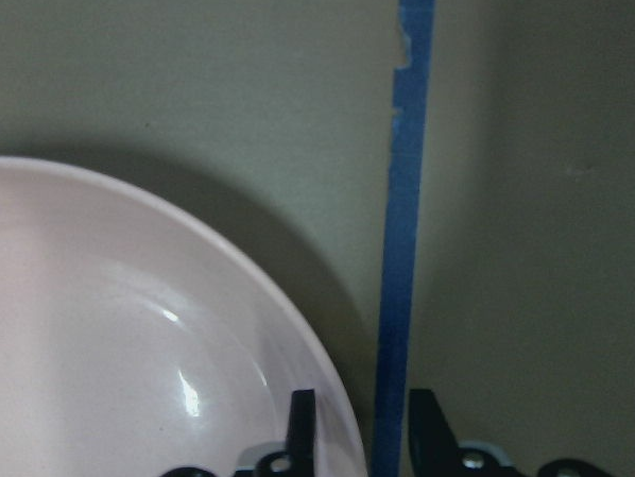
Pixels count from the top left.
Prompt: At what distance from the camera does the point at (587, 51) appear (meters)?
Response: 0.143

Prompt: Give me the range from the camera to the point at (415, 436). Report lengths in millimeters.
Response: 141

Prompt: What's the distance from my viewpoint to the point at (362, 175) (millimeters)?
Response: 156

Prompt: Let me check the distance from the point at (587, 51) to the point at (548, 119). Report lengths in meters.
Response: 0.022

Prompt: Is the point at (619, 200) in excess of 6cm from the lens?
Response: Yes

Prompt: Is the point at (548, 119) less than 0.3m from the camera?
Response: Yes

